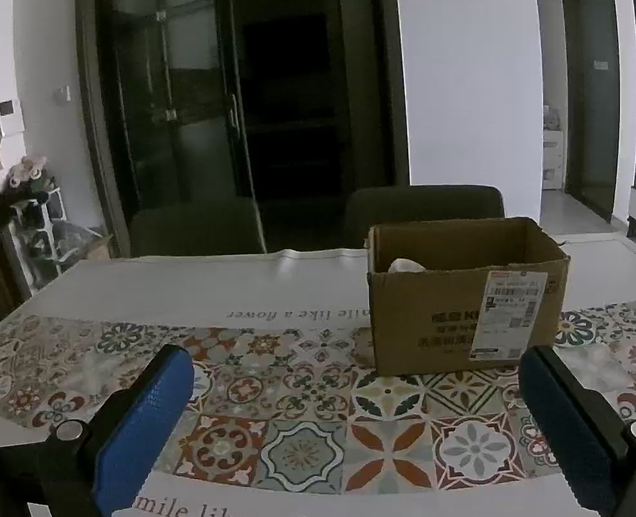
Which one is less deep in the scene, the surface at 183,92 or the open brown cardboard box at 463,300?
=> open brown cardboard box at 463,300
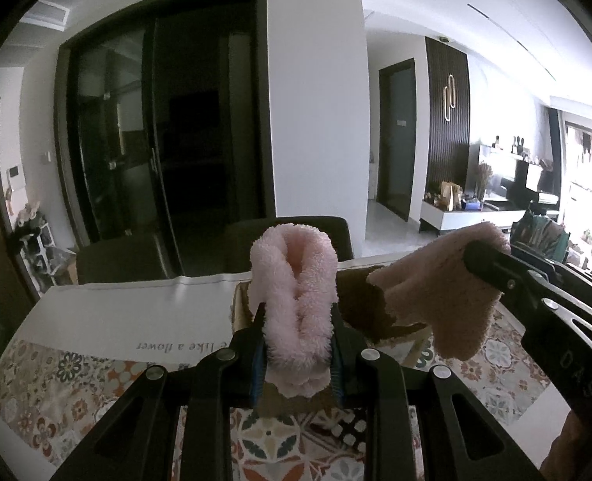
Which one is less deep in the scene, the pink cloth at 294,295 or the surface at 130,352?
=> pink cloth at 294,295
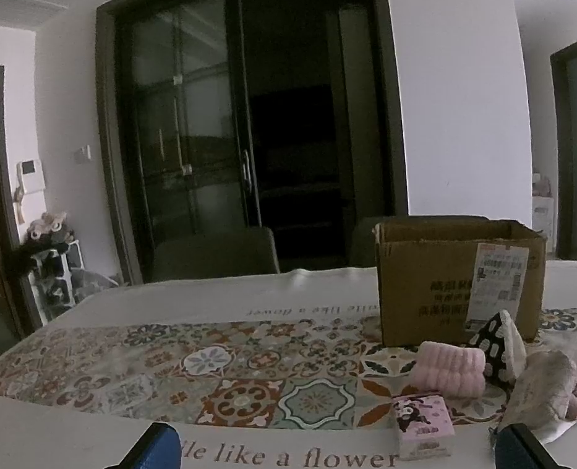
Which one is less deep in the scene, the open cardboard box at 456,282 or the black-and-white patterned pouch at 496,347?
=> black-and-white patterned pouch
